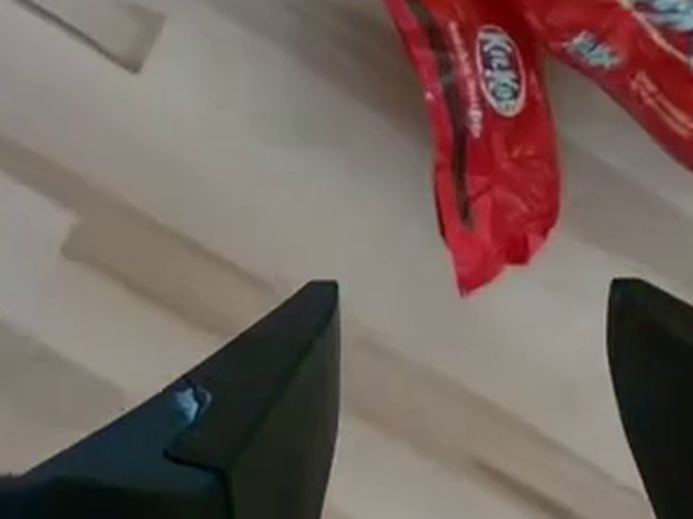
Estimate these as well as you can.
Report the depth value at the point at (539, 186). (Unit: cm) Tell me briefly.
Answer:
The point at (539, 186) lies at roughly 16.1 cm from the camera.
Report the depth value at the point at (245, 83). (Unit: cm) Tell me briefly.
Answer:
The point at (245, 83) lies at roughly 18.5 cm from the camera.
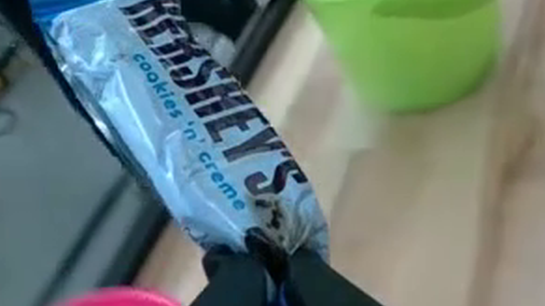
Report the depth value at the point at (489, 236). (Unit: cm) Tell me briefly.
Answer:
The point at (489, 236) lies at roughly 36.4 cm from the camera.
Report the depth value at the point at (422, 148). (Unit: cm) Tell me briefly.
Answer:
The point at (422, 148) lies at roughly 42.8 cm from the camera.
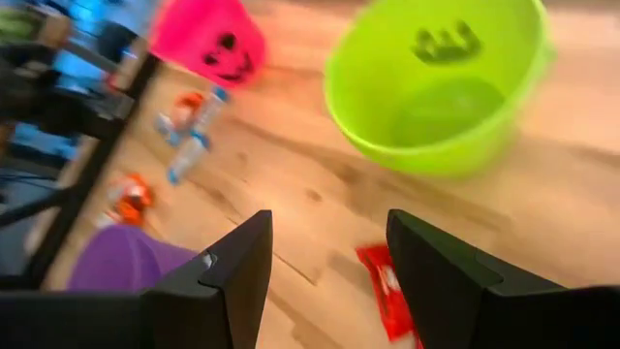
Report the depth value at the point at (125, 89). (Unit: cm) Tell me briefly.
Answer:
The point at (125, 89) lies at roughly 58.5 cm from the camera.
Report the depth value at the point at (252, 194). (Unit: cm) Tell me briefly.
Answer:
The point at (252, 194) lies at roughly 36.9 cm from the camera.
